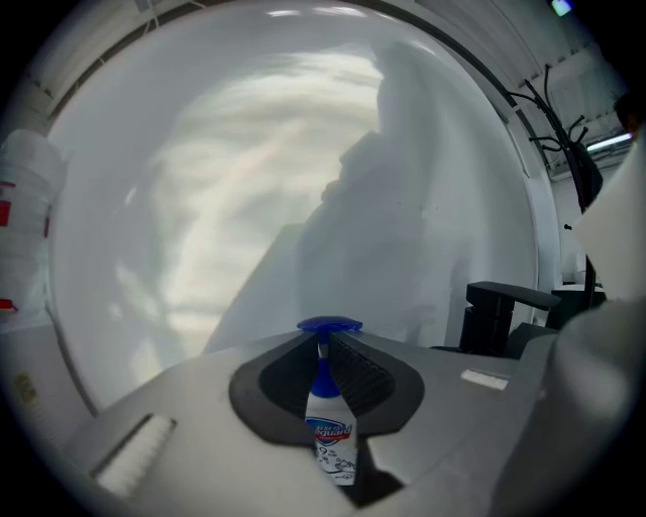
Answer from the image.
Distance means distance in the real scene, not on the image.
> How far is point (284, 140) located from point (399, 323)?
Around 9.2 inches.
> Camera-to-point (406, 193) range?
That's 6.2 inches.
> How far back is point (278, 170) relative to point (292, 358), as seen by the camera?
2.2 inches, approximately.
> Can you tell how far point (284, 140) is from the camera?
5.2 inches or so.
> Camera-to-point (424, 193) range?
6.4 inches from the camera.
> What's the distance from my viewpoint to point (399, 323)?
6.0 inches, roughly.
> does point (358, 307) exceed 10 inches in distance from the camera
No.
